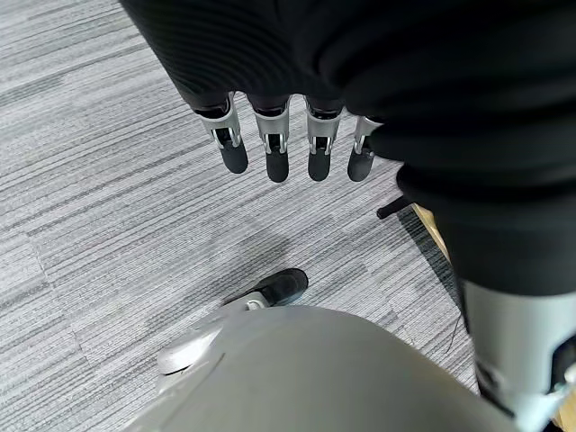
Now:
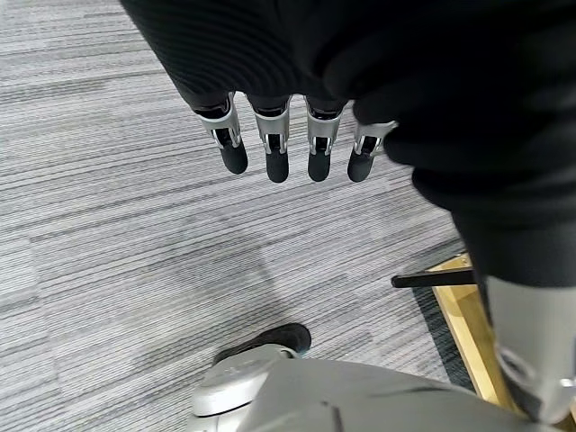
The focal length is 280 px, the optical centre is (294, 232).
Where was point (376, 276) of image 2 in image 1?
[361, 212]
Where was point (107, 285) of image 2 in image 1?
[107, 262]
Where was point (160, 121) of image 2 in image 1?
[121, 103]
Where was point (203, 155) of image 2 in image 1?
[169, 127]
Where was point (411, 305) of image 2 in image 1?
[400, 233]
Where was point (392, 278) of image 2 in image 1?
[377, 211]
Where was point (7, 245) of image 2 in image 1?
[8, 242]
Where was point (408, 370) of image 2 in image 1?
[406, 292]
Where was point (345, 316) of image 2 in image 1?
[337, 253]
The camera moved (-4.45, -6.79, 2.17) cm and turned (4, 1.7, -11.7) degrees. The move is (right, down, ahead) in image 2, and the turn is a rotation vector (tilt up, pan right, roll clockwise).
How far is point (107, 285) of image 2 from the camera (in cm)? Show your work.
Same point in image 1: (107, 262)
Lens distortion: small
Without the rotation = (107, 262) rotated by (-4, -1.7, 11.7) degrees = (89, 242)
Disparity in y = 242 - 285 = -43 px
Pixels from centre = 242 - 232 = 10 px
Depth = (focal length · move down - pixels from centre · move ahead) / disparity = (280 · (-6.79) - 10 · 2.17) / (-43) = (-1901.2 - 21.7) / (-43) = -1922.9 / (-43) = 44.7 cm
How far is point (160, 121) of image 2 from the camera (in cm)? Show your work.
Same point in image 1: (121, 103)
Lens distortion: small
Without the rotation = (121, 103) rotated by (-4, -1.7, 11.7) degrees = (143, 92)
Disparity in y = 92 - 121 = -29 px
Pixels from centre = 92 - 232 = -140 px
Depth = (focal length · move down - pixels from centre · move ahead) / disparity = (280 · (-6.79) - (-140) · 2.17) / (-29) = (-1901.2 - (-303.8)) / (-29) = -1597.4 / (-29) = 55.1 cm
